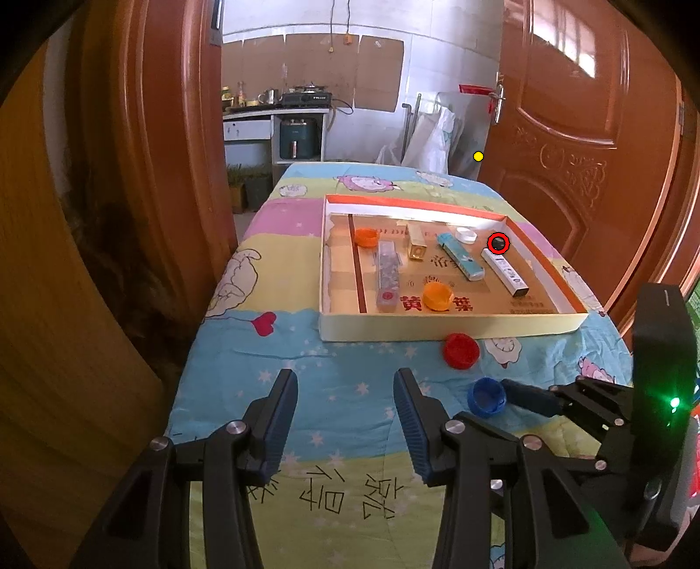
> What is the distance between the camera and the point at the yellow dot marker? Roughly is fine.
approx. 52 inches
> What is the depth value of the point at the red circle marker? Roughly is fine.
approx. 13 inches
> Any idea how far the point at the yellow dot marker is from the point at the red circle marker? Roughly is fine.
approx. 56 inches
